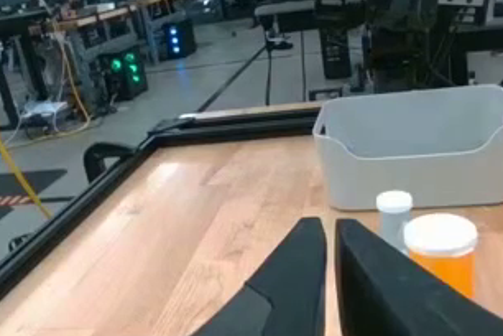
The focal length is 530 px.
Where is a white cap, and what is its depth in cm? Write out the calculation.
Location: (439, 234)
Endpoints: (403, 234), (477, 234)
Span in pixels = 477 - 403 = 74 px
Real span ≈ 4.5 cm
Depth = focal length × real span / span in pixels = 530 × 4.5 / 74 = 32.2 cm
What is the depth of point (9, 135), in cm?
447.5
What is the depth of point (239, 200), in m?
0.588
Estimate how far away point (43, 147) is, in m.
4.069
